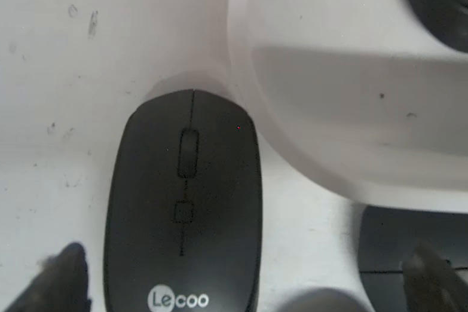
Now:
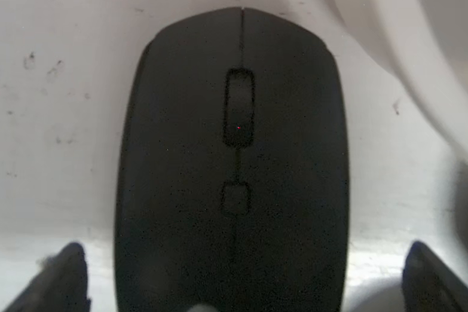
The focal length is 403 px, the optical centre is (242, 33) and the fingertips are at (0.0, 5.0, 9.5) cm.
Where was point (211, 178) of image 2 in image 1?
[168, 199]
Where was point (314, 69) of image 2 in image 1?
[238, 128]
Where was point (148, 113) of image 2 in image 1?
[128, 159]
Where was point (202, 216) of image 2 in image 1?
[161, 225]
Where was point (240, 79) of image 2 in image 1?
[189, 135]
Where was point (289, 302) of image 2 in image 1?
[219, 283]
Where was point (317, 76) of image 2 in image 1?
[241, 133]
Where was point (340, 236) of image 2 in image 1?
[254, 239]
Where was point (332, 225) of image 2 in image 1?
[248, 231]
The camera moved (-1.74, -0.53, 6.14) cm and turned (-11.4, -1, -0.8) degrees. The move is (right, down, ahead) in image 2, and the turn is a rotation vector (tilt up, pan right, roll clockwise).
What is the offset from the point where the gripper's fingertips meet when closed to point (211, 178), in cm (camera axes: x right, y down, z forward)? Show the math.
Same point in image 1: (168, 199)
Lens distortion: small, but non-square pixels can throw off triangulation
Depth ≈ 9.3 cm
Right of the camera ≈ -0.7 cm
Down from the camera ≈ 3.1 cm
From the fingertips = (right, down, depth) - fingertips = (-0.7, 3.1, 9.3) - (0.0, 5.0, 9.5) = (-0.7, -1.9, -0.2) cm
Would closing now pinch that exact spot? maybe
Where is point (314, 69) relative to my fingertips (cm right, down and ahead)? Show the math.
Same point in image 1: (238, 128)
Lens distortion: small
With the camera's turn undone = (238, 128) rotated by (11.4, 1, 0.8) degrees = (244, 46)
Parallax in x = 244 - 314 = -70 px
Pixels from centre = 244 - 242 = 2 px
Depth = (focal length * move right - pixels from centre * move ahead) / parallax = (403 * (-1.74) - 2 * 6.14) / (-70) = (-701.22 - 12.28) / (-70) = -713.5 / (-70) = 10.2 cm
Right of the camera = (x - centre x) * depth / focal length = (314 - 242) * 10.2 / 403 = 1.8 cm
Down from the camera = (y - centre y) * depth / focal length = (69 - 33) * 10.2 / 403 = 0.9 cm
From the fingertips = (right, down, depth) - fingertips = (1.8, 0.9, 10.2) - (0.0, 5.0, 9.5) = (1.8, -4.1, 0.7) cm
Would closing now pinch that exact spot? no
